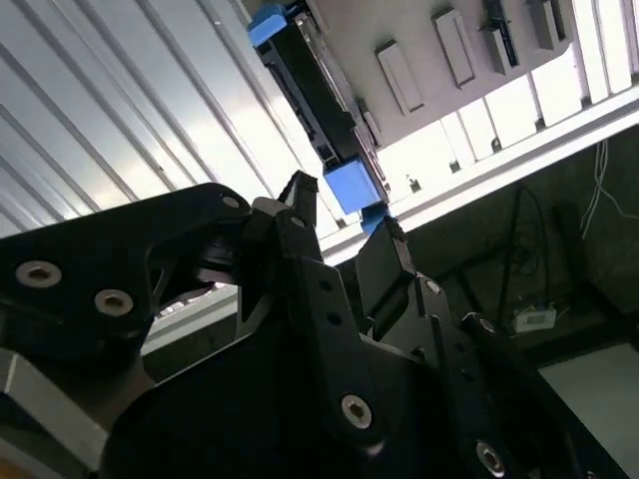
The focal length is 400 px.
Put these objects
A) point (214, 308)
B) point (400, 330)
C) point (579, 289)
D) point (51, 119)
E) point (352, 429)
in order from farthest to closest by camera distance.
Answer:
1. point (579, 289)
2. point (214, 308)
3. point (51, 119)
4. point (400, 330)
5. point (352, 429)

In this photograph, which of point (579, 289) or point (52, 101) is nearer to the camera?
point (52, 101)

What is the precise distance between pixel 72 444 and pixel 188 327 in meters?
0.43

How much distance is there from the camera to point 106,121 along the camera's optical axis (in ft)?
1.12

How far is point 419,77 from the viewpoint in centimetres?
31.7

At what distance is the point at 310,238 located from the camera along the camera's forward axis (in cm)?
11.2

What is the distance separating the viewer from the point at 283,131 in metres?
0.35

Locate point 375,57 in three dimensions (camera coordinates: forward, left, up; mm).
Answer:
(309, -45, 141)

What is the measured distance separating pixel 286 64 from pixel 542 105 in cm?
26.7

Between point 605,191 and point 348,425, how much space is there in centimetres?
157.4

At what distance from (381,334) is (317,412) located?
63 millimetres

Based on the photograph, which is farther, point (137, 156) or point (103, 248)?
point (137, 156)

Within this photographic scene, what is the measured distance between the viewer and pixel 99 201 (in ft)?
1.25

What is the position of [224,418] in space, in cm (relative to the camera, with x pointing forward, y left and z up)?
(6.3, 1.5, -2.9)

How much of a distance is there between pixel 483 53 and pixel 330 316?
0.30 metres

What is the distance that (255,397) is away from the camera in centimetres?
6.8

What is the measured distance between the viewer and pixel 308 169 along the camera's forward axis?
36.8 cm

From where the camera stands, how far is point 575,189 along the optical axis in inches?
50.97

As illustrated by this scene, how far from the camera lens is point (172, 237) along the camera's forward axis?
88 mm

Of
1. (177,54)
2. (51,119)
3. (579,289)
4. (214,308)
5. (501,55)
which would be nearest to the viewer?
(501,55)

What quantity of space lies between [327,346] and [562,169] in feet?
4.73

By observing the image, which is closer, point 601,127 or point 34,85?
point 34,85

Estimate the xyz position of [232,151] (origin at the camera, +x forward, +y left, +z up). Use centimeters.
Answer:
(35.8, 7.8, 7.7)
